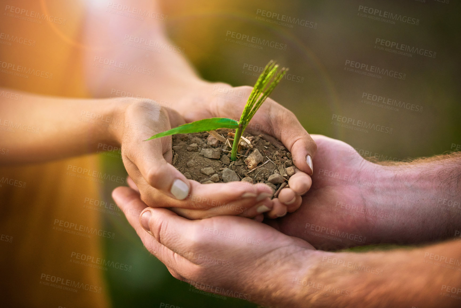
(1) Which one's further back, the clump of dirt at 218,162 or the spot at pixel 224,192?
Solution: the clump of dirt at 218,162
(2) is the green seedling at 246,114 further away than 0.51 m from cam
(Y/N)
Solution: N
